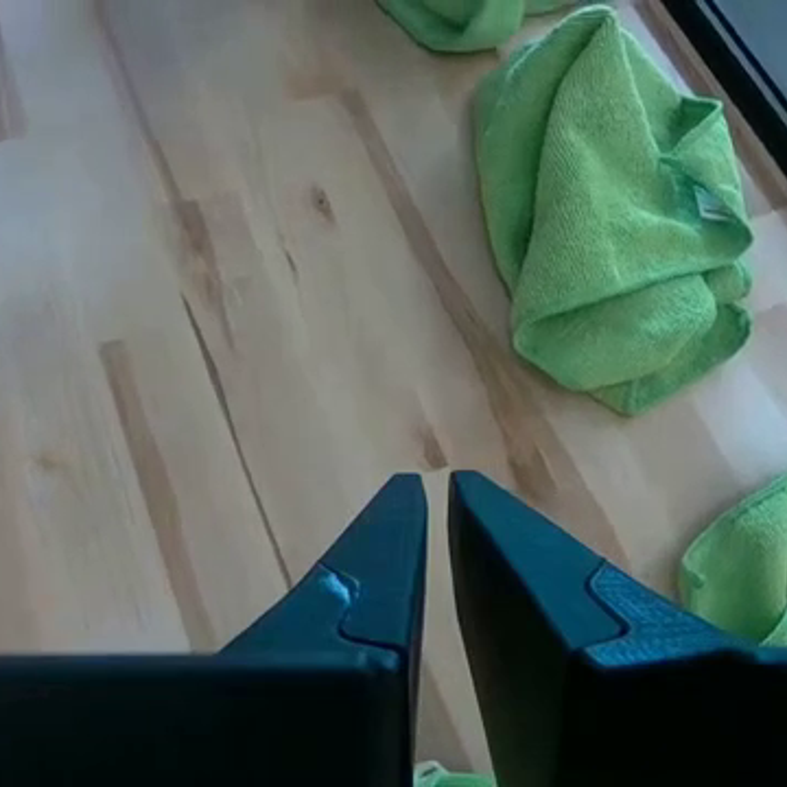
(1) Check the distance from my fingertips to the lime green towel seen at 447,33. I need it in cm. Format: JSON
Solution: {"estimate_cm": 38.9}
